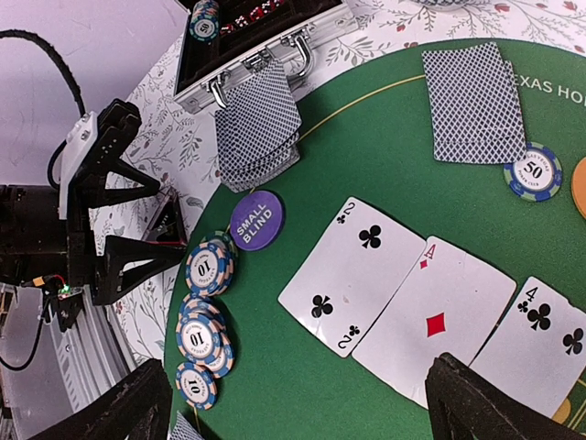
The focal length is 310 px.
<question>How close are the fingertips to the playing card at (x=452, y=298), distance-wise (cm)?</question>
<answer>I estimate 10.6 centimetres.</answer>
